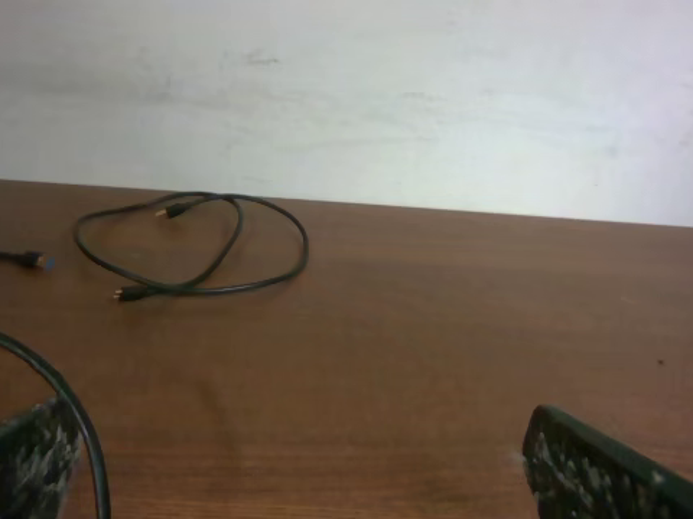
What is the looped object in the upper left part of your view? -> It is a thin black cable with a connector at each end.
Can you tell how far the white wall at pixel <426, 100> is from the camera? -> Approx. 58 cm.
Give an estimate of the distance between the white wall at pixel <426, 100> and pixel <35, 142>. -> Approx. 49 cm.
Which of these two is further from the camera: pixel <429, 255>, pixel <57, 356>? -> Pixel <429, 255>.
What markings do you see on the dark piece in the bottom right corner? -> It is covered in pale, whitish speckles and scuff-like patches.
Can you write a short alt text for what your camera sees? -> A coiled black cable lies on a brown wooden surface against a white wall, with dark gripper fingers at the bottom corners.
